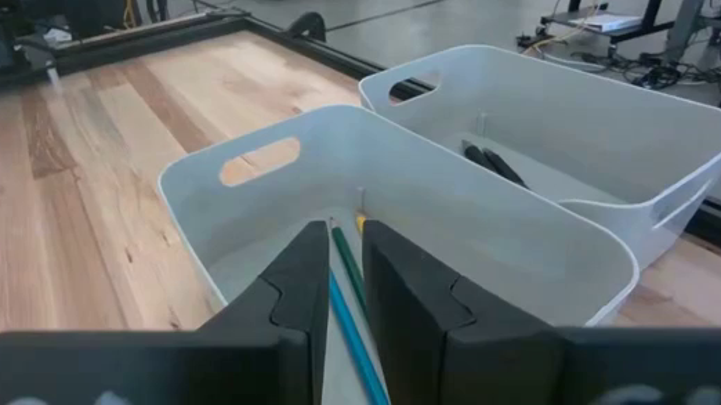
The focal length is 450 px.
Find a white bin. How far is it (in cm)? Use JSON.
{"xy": [623, 149], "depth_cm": 30.0}
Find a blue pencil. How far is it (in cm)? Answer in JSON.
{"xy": [365, 369], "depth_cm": 22.1}
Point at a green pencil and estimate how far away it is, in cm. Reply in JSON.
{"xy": [347, 257], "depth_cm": 28.8}
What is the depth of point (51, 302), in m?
0.280
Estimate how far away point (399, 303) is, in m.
0.075
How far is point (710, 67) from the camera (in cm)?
241.6
